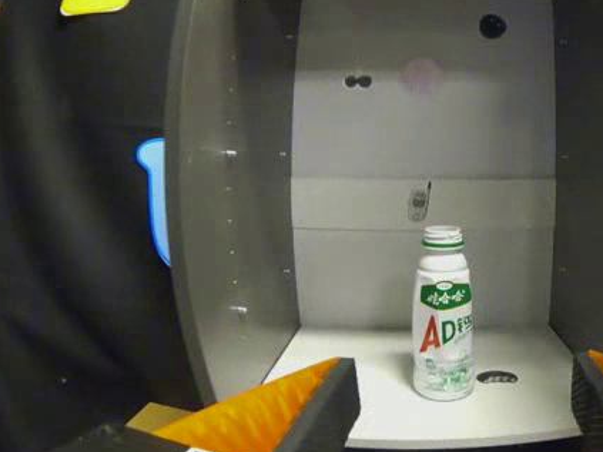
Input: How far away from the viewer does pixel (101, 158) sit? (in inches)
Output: 34.4 in
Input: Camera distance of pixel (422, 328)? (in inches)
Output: 16.4 in
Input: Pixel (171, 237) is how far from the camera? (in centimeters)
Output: 34.3 cm
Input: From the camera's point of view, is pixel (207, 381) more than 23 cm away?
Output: yes
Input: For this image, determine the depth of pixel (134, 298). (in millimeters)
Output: 917 mm
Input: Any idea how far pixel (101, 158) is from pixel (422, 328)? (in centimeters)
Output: 74.0 cm
